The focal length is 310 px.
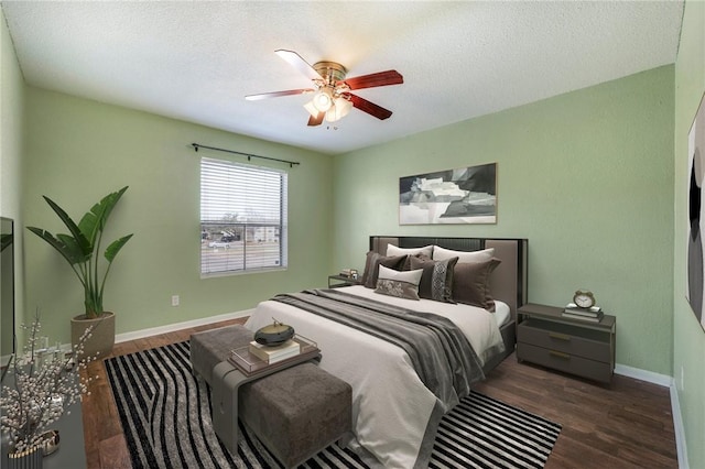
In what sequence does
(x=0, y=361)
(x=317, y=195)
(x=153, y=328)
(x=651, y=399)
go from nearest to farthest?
(x=0, y=361) < (x=651, y=399) < (x=153, y=328) < (x=317, y=195)

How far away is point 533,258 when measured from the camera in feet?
10.4

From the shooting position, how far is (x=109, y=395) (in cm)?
229

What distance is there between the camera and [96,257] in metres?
3.25

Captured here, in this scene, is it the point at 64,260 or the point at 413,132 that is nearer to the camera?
the point at 64,260

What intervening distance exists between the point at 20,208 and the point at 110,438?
7.06ft

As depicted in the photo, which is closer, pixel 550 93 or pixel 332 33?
pixel 332 33

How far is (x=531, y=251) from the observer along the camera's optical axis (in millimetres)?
3184

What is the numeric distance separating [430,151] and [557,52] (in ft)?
6.08

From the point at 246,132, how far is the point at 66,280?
8.53ft

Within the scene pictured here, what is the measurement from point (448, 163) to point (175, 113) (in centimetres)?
330

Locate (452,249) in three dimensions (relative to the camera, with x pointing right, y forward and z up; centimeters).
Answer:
(119, 368, -18)

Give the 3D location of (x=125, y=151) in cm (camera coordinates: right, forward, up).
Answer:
(-254, 344, 93)

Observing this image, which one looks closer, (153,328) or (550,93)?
(550,93)

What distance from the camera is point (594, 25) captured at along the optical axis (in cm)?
200

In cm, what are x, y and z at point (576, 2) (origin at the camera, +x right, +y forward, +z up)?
(132, 181, 136)

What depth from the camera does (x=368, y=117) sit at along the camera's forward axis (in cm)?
359

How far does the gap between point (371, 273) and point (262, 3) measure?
8.77ft

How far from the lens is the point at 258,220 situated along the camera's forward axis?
4598 millimetres

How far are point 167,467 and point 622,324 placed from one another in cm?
350

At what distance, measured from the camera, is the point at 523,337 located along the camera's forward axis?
9.15 feet

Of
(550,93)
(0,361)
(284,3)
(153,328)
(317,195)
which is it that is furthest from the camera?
(317,195)

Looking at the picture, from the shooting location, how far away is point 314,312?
2566mm
